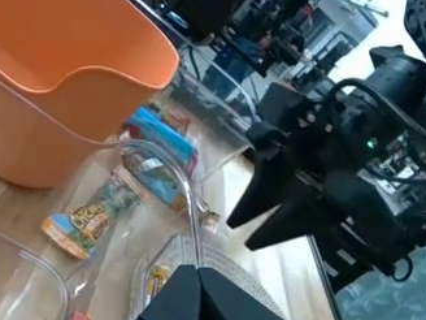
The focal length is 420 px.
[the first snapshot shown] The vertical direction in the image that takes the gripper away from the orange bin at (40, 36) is down.
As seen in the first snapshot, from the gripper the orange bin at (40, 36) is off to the left.
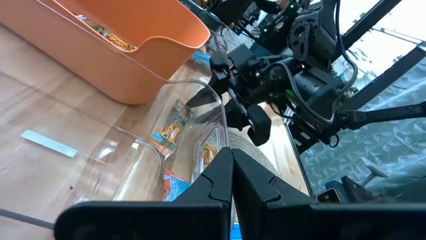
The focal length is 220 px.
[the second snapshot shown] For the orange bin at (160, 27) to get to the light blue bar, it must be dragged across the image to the left.
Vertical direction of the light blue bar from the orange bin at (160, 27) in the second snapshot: down
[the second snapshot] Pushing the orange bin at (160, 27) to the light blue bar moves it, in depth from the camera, closer
